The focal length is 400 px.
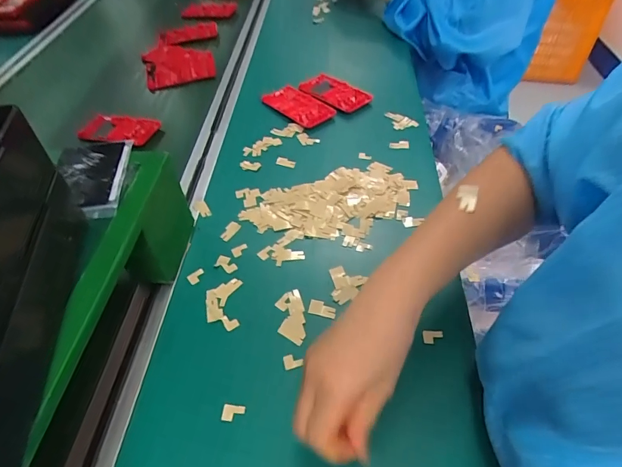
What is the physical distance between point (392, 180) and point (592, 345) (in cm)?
32.8

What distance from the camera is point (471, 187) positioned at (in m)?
0.336

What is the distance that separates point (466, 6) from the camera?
74.0 cm

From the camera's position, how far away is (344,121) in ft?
2.043

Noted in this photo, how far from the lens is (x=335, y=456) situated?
27.4cm

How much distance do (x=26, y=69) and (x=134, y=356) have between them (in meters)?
0.732

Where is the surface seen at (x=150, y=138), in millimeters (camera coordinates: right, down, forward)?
(-246, -145, 617)

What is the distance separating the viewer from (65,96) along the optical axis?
0.915m

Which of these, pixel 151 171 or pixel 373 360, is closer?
pixel 373 360

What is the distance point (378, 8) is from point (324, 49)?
14.2 cm

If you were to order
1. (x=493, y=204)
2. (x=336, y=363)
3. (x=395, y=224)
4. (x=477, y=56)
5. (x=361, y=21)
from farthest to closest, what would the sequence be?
(x=361, y=21), (x=477, y=56), (x=395, y=224), (x=493, y=204), (x=336, y=363)

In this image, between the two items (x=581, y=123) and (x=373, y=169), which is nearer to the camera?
(x=581, y=123)

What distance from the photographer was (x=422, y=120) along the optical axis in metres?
0.874

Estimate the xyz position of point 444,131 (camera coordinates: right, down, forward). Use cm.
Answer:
(28.6, -22.0, 86.7)

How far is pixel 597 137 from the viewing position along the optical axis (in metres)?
0.254

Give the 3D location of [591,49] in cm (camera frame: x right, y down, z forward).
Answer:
(125.7, -82.2, 180.5)

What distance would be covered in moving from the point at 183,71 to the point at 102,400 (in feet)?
1.922

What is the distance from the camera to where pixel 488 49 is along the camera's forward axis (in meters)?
0.760

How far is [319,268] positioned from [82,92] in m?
0.856

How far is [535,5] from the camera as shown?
743 millimetres

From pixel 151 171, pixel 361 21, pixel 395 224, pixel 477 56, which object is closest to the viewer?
pixel 151 171

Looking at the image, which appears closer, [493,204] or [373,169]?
[493,204]

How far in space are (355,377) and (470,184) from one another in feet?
0.610
